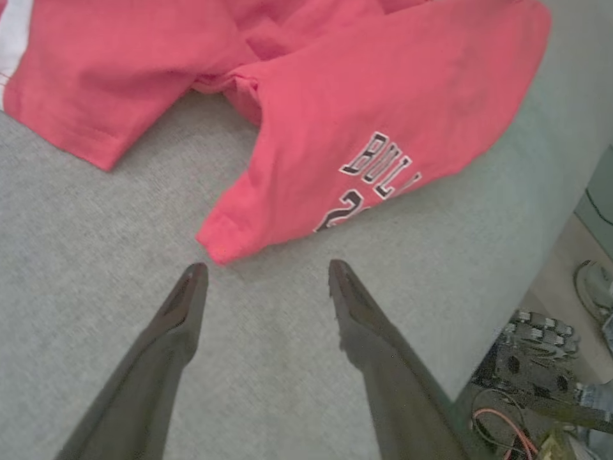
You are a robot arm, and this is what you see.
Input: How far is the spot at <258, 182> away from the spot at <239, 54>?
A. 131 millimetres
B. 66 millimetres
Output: B
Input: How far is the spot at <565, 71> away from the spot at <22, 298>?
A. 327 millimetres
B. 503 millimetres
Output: B
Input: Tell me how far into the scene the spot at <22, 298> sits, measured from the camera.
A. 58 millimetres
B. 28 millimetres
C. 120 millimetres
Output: C
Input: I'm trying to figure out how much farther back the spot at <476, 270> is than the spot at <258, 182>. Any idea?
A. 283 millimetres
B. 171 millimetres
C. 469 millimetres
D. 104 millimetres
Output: D
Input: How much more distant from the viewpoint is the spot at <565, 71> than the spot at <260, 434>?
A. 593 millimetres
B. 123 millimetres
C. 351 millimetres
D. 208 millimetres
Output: D
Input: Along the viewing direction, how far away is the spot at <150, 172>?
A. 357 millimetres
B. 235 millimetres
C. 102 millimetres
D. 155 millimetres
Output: D
